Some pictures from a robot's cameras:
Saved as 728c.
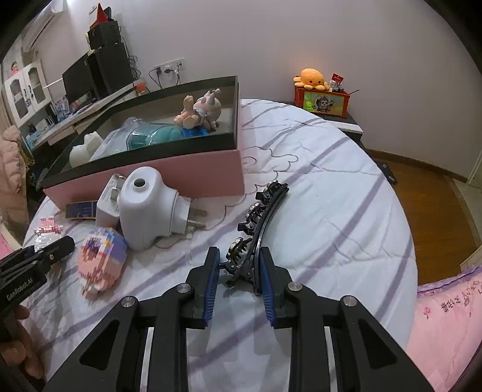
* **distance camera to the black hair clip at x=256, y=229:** 123 millimeters
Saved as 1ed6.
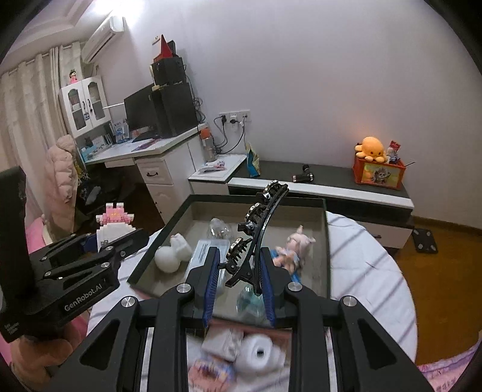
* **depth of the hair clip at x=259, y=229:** 124 millimeters
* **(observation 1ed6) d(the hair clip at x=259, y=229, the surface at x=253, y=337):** 130 millimeters
